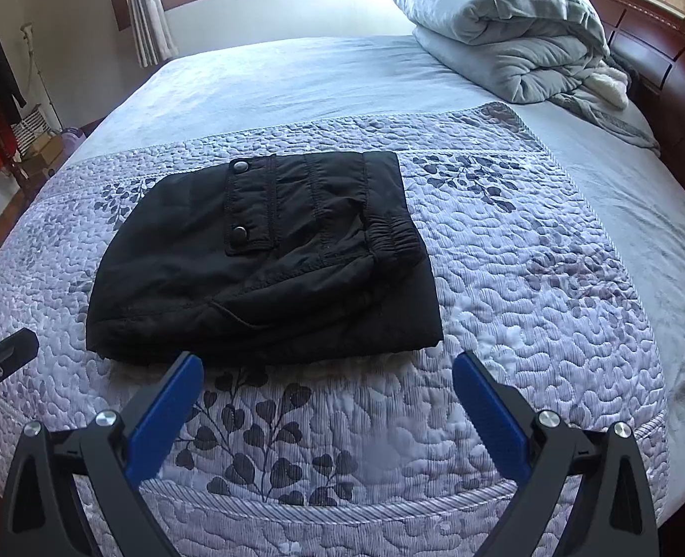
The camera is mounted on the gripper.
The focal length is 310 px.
From where the camera sits, does the point at column 410, row 133 lie nearer than the point at column 197, row 405?
no
Does the camera see the point at column 268, row 497 at a greater distance than the point at column 270, row 208?
no
Say whether the point at column 380, row 455 sits closer to the lens than the point at column 152, row 165 does.
yes
How far does the point at column 356, row 219 lie from the point of view of this shot in metres?
0.259
